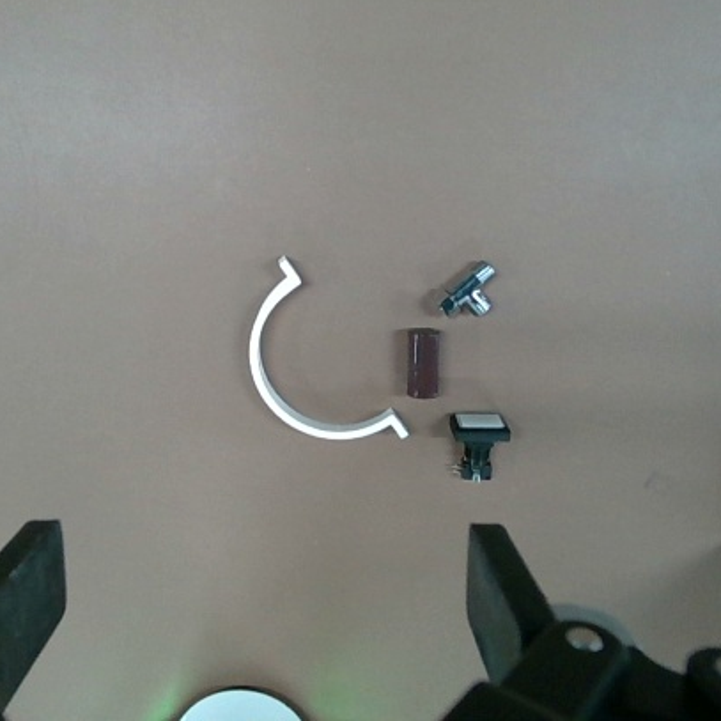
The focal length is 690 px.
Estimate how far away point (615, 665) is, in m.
0.099
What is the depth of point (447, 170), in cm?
61.8
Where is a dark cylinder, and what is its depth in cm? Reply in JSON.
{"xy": [422, 367], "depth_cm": 61.7}
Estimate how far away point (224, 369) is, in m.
0.649
